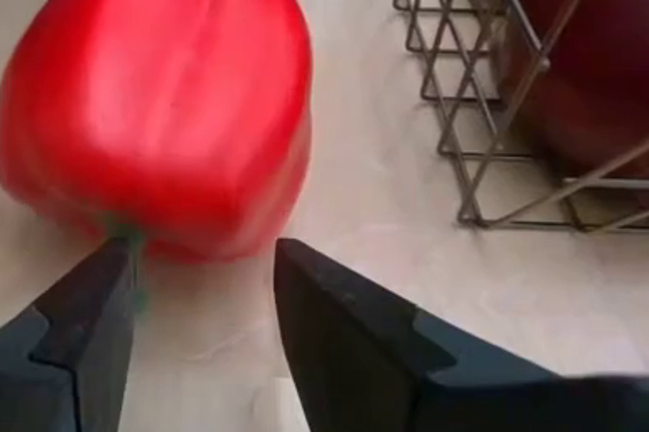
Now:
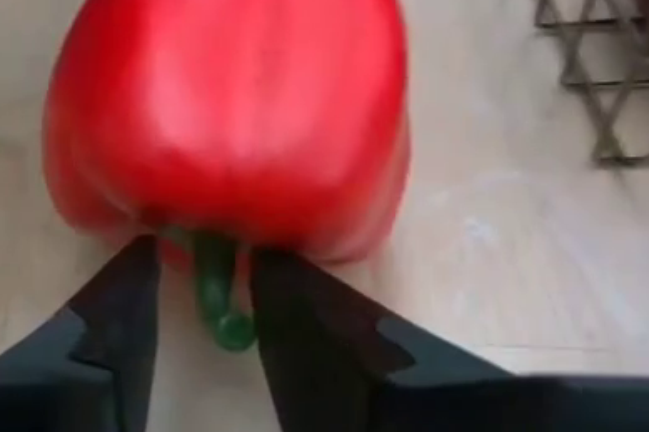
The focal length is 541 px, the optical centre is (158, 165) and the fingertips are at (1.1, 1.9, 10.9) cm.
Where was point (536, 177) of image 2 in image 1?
[412, 232]
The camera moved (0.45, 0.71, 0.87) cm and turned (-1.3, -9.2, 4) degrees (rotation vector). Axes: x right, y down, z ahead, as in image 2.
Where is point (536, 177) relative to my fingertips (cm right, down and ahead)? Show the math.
Match in image 1: (412, 232)
Lens distortion: small
Corrected for the turn = (412, 232) rotated by (1.3, 9.2, -4) degrees = (531, 203)
Shift in y = 203 - 177 = 26 px
Pixels from centre = 203 - 165 = 38 px
Depth = (focal length × move down - pixels from centre × move ahead) / shift = (541 × 0.71 - 38 × 0.87) / 26 = (384.11 - 33.06) / 26 = 351.05 / 26 = 13.5 cm
Right of the camera = (x - centre x) × depth / focal length = (536 - 158) × 13.5 / 541 = 9.4 cm
Down from the camera = (y - centre y) × depth / focal length = (177 - 165) × 13.5 / 541 = 0.3 cm
From the fingertips = (right, down, depth) - fingertips = (9.4, 0.3, 13.5) - (1.1, 1.9, 10.9) = (8.3, -1.6, 2.6) cm
Would the fingertips close on that exact spot? no
